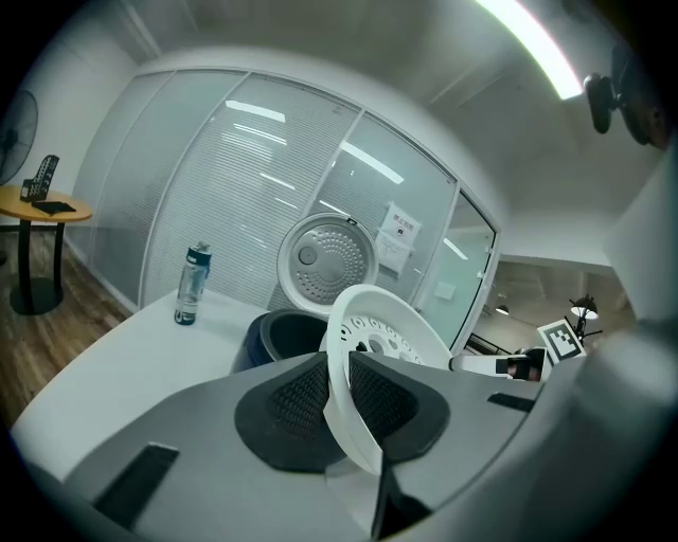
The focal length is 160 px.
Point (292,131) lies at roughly 74.9 centimeters from the camera.
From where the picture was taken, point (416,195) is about 102.6 centimeters away.
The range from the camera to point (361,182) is 93.9 centimeters.
